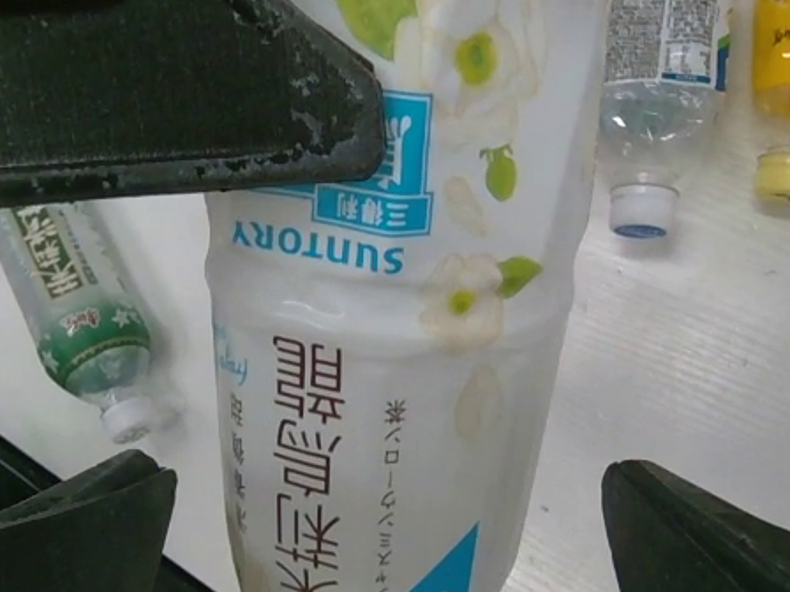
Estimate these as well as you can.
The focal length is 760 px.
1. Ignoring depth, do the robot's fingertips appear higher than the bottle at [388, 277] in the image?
no
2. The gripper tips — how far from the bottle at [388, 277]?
5cm
